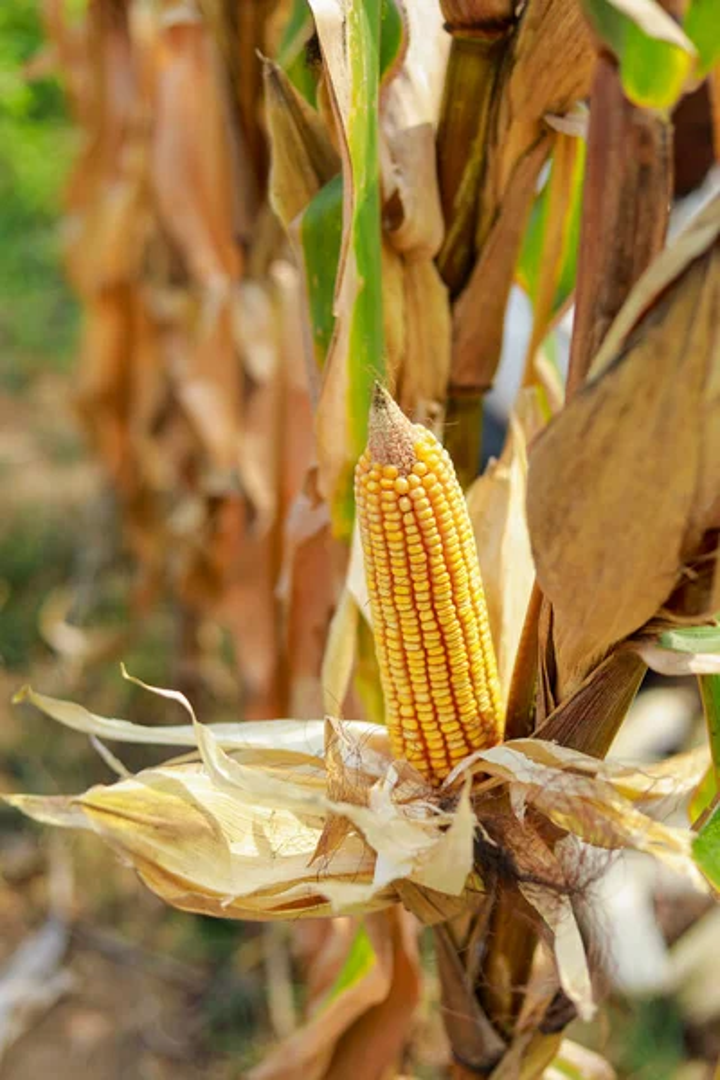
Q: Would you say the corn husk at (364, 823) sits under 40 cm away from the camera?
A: no
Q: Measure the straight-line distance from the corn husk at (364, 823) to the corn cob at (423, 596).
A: 10.0 cm
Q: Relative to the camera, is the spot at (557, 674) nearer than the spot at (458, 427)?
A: yes
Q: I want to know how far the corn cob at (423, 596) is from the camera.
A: 69.0 cm
